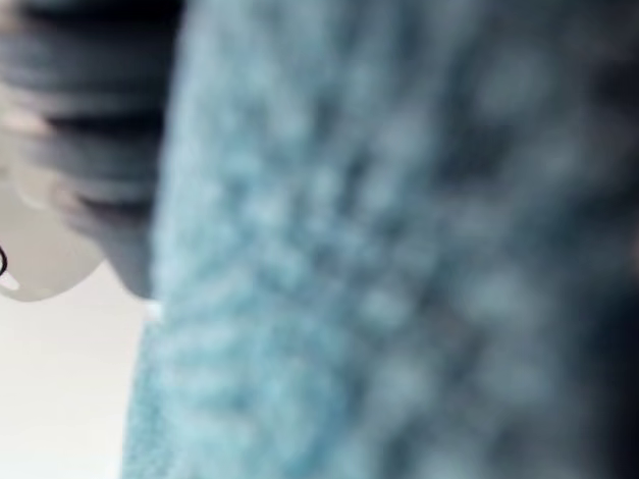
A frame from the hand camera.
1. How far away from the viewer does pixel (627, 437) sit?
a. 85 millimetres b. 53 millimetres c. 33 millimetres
b.
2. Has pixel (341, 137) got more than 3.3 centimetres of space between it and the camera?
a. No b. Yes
b.
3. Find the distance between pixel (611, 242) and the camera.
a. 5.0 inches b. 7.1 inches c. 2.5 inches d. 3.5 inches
c.
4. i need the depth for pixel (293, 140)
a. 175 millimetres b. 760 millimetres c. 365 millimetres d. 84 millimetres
d.
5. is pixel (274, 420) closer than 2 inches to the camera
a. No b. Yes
a.
